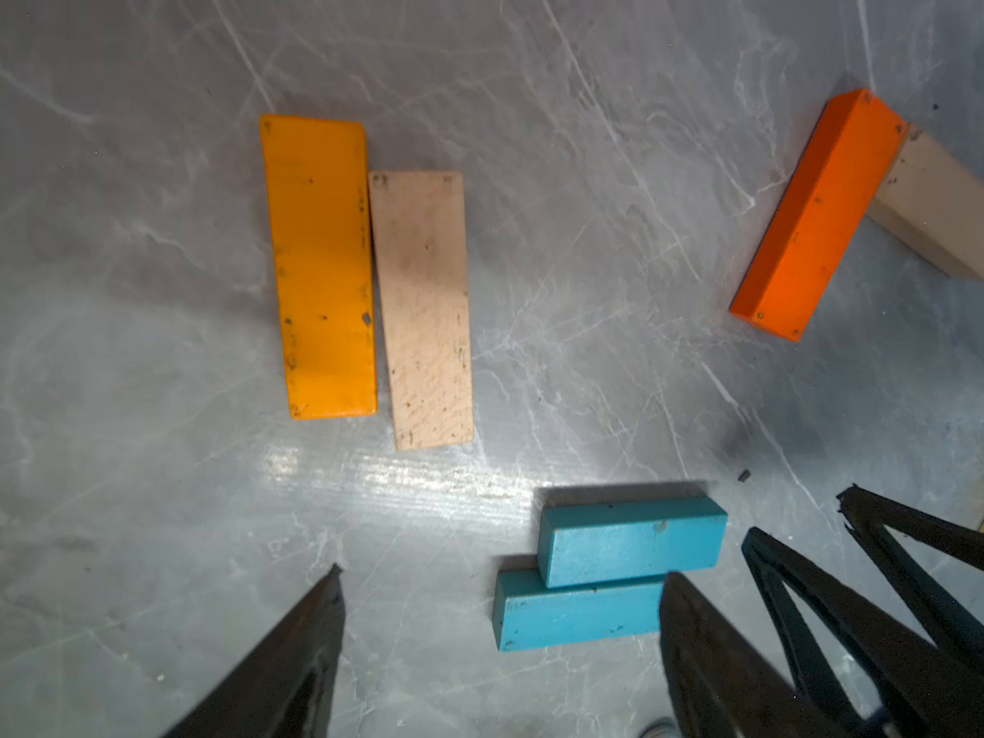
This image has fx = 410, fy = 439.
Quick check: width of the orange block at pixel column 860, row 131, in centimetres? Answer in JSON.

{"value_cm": 3.2}

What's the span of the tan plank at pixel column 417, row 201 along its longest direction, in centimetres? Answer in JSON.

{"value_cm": 8.8}

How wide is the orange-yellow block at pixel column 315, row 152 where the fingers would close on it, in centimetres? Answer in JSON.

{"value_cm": 2.8}

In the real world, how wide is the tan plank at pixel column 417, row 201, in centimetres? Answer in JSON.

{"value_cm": 2.8}

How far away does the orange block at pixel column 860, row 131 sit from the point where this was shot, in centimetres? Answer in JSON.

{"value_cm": 16.0}

